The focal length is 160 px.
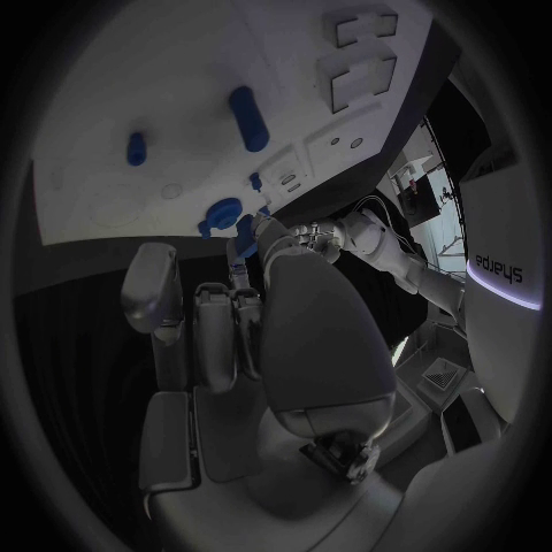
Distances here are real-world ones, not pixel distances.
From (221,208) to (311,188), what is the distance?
0.200 meters

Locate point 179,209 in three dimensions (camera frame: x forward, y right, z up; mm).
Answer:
(176, -120, 69)

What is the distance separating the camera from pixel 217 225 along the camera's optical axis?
0.236 meters

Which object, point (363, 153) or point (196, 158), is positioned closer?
point (196, 158)

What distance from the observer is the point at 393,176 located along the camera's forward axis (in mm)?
1237

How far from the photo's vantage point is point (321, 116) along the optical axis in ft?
0.434

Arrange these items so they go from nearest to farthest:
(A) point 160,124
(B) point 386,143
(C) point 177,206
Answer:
1. (A) point 160,124
2. (C) point 177,206
3. (B) point 386,143

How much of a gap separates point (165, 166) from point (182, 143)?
0.023 meters

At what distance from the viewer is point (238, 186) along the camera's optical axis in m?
0.201

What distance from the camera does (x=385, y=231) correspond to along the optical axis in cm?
37.3

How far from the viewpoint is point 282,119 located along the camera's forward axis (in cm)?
12.2

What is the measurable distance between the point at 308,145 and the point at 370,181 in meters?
0.402

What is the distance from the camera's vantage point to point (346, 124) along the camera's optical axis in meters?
0.144

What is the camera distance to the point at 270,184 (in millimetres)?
229

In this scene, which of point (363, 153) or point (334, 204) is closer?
point (363, 153)

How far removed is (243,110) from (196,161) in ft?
0.200

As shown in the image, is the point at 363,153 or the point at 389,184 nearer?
the point at 363,153

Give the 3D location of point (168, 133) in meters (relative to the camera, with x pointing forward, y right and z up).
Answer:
(0.075, -0.070, 0.077)

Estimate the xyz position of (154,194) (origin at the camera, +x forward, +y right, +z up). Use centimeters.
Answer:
(12.7, -12.3, 6.8)

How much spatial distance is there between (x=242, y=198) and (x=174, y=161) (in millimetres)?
142

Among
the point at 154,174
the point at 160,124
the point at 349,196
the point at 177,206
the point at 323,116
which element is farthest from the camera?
the point at 349,196

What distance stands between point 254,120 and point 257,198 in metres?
0.188

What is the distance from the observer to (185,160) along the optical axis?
104mm
